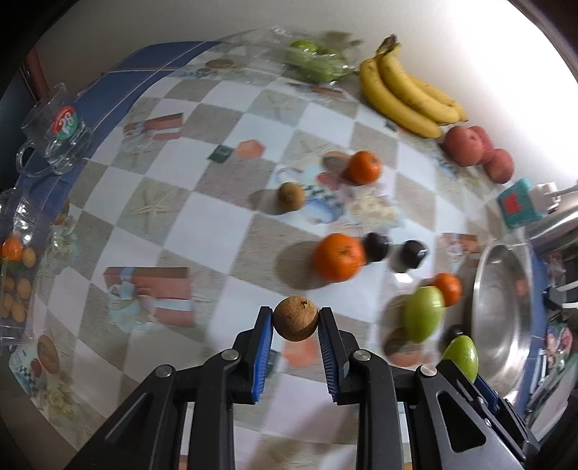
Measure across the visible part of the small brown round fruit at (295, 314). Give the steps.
True span ≈ 2.6 cm
Edges: (293, 341), (297, 295)
Apparent span = sqrt((297 - 293)^2 + (341 - 295)^2) = 46 px
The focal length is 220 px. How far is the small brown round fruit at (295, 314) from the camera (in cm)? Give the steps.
Distance = focal length * true span / apparent span = 220 * 2.6 / 46 = 12.4 cm
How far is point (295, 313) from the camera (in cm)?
11.4
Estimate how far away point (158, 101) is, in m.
0.214
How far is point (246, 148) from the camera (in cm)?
21.6
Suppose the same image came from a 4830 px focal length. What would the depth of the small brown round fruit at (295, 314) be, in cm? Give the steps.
Distance = focal length * true span / apparent span = 4830 * 2.6 / 46 = 273.0 cm
